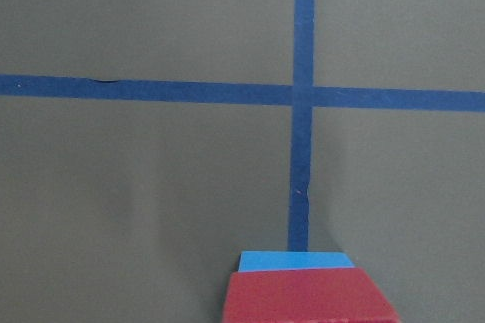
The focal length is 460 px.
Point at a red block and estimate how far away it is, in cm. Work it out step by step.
Pixel: (325, 309)
Endpoints: (224, 309), (393, 309)
Size in the image = 393 - 224 = 169 px
Physical size: about 5.4 cm
Depth = focal length * physical size / size in the image = 460 * 5.4 / 169 = 14.7 cm
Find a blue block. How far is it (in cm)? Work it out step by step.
Pixel: (252, 260)
Endpoints: (240, 261), (350, 261)
Size in the image = 350 - 240 = 110 px
Physical size: about 5.0 cm
Depth = focal length * physical size / size in the image = 460 * 5.0 / 110 = 20.9 cm
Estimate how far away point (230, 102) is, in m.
0.23
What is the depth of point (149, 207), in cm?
22.4
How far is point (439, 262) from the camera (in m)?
0.23
